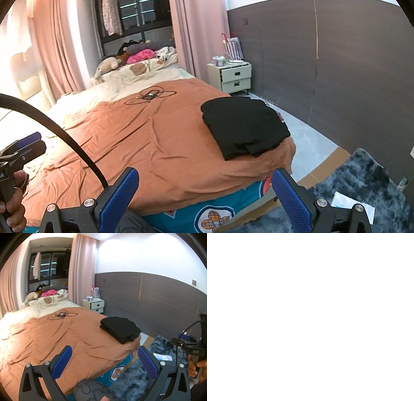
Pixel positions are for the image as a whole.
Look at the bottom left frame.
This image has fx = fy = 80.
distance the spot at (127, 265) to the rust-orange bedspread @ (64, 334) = 1.61 meters.
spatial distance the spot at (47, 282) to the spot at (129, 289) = 2.27 meters.
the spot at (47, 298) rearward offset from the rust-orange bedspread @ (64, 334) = 0.72 meters.
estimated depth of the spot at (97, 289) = 1.90 meters.
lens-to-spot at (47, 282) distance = 1.72 meters.
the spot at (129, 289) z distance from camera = 1.40 meters.
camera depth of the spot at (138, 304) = 1.37 meters.
